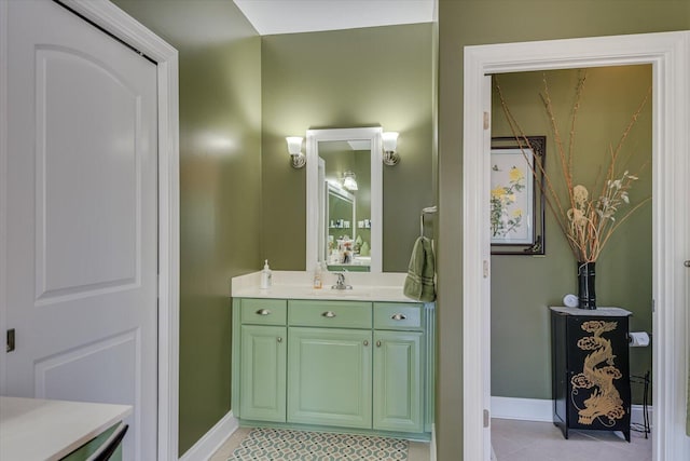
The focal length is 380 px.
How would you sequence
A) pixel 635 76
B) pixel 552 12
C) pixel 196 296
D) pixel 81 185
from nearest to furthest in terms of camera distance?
pixel 81 185 < pixel 552 12 < pixel 196 296 < pixel 635 76

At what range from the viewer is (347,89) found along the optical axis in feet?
9.82

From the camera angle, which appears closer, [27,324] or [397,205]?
[27,324]

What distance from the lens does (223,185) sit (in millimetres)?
2471

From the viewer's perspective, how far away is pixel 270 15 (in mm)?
2764

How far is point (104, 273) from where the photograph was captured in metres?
1.57

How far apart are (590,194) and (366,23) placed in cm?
209

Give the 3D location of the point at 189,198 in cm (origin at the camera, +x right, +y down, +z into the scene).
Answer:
(-85, -18, 207)

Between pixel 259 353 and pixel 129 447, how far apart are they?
948 millimetres

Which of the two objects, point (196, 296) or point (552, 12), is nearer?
point (552, 12)

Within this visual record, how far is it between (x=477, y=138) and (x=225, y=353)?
1993 millimetres

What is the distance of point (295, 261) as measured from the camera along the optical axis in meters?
3.06

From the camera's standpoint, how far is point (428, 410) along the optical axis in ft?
7.80

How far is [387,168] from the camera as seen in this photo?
2939 mm

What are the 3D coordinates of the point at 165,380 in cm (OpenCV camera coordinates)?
(-89, 74, 188)

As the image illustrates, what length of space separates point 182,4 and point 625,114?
9.71ft

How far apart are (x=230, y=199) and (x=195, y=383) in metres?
1.15

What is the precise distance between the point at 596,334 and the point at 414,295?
1.27m

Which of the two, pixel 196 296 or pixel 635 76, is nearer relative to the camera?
pixel 196 296

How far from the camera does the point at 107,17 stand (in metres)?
1.50

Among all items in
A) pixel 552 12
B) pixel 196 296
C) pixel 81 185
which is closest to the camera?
pixel 81 185

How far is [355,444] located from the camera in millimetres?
2418

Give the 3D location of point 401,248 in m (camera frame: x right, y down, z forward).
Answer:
(0.44, 0.14, 2.92)
